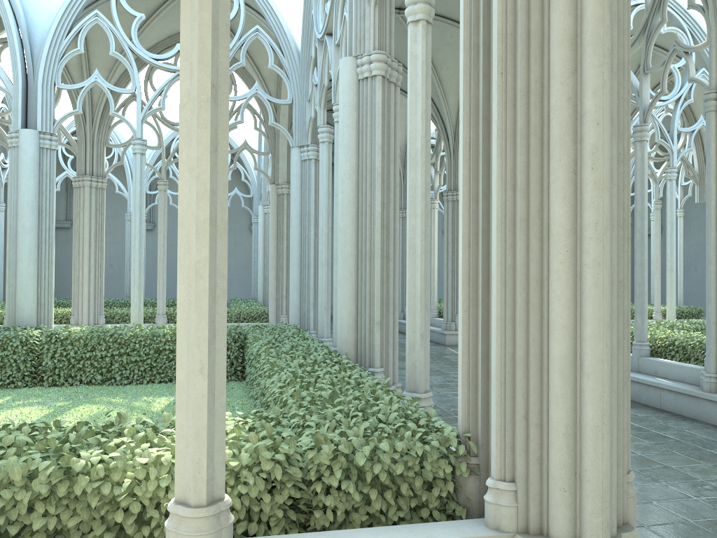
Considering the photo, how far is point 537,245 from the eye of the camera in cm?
279

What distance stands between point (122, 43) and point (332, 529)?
979 centimetres

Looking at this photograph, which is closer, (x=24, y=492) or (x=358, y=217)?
(x=24, y=492)

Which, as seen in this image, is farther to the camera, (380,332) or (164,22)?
(164,22)

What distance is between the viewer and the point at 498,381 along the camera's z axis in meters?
2.85

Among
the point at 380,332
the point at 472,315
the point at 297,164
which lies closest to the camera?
the point at 472,315

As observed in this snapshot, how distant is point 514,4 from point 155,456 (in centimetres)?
267

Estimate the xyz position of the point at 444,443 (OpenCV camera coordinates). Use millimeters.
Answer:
(448, 901, 3215)

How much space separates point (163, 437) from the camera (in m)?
3.08

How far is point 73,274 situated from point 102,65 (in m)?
4.87

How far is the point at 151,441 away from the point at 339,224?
12.3 ft

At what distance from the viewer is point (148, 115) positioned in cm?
1056

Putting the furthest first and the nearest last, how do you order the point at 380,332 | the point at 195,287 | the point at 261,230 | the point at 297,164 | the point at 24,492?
the point at 261,230 > the point at 297,164 > the point at 380,332 > the point at 24,492 > the point at 195,287

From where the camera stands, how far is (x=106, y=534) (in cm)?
275

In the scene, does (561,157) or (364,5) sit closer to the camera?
(561,157)

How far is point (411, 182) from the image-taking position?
505cm

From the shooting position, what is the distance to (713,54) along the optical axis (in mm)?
7709

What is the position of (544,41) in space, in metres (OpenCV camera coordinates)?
(0.84, -1.02, 2.80)

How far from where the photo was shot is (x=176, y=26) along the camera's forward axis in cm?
1472

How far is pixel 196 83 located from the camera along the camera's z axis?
2513 millimetres

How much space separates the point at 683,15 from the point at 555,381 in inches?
513

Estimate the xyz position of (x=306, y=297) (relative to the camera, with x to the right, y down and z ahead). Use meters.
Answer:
(-0.92, 0.50, 10.93)

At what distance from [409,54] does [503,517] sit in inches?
145
